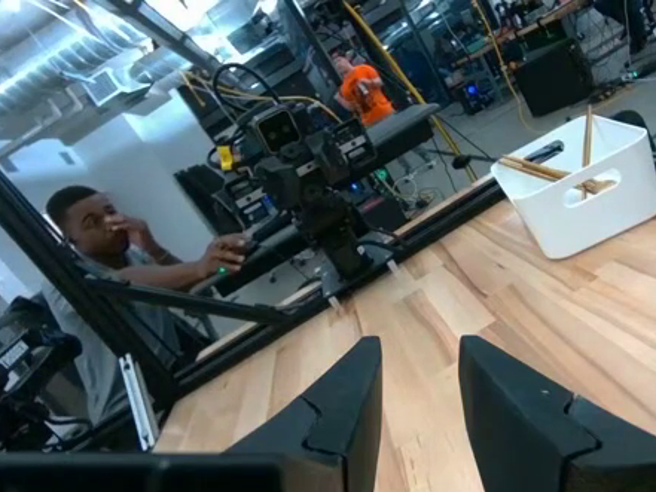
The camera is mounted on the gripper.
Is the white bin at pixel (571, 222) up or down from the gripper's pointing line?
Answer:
Move the gripper down.
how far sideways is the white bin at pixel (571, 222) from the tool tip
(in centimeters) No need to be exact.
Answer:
It's 18 centimeters to the right.
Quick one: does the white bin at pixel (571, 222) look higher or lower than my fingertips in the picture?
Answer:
The white bin at pixel (571, 222) is higher in the picture.
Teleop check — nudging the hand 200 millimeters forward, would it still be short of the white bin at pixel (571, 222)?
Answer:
Yes
